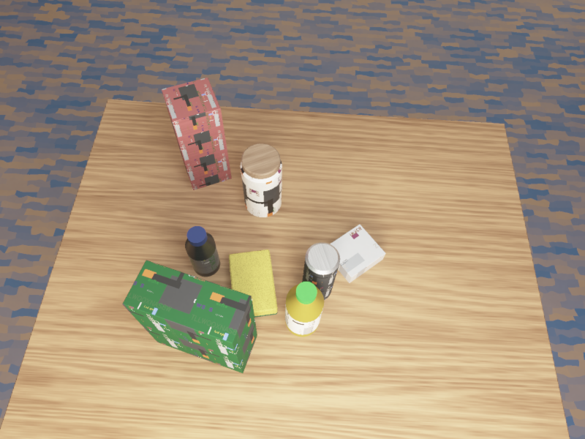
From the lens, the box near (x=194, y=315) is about 58.4 cm away.
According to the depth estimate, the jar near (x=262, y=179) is 76.9 cm from the camera.
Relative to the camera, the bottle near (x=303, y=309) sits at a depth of 67.7 cm.
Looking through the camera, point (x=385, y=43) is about 235.6 cm away.
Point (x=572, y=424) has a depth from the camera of 151.9 cm.
